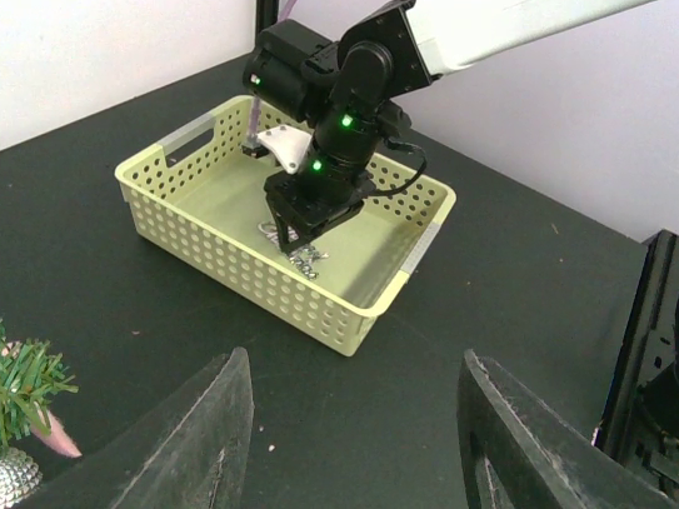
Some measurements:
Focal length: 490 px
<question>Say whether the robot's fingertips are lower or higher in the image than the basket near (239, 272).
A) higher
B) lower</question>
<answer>B) lower</answer>
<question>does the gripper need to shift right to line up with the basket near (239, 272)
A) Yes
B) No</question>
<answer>B) No</answer>
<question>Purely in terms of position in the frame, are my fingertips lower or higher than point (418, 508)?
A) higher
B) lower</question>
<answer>A) higher</answer>
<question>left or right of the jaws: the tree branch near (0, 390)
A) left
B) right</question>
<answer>A) left</answer>
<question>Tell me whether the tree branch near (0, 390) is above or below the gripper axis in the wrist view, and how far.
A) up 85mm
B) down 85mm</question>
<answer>B) down 85mm</answer>
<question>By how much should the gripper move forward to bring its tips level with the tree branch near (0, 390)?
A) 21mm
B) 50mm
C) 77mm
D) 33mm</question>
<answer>C) 77mm</answer>
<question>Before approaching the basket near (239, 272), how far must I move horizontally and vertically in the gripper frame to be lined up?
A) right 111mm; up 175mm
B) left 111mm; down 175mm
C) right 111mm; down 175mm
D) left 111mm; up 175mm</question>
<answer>B) left 111mm; down 175mm</answer>
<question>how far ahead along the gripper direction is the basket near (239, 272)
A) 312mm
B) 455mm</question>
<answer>A) 312mm</answer>
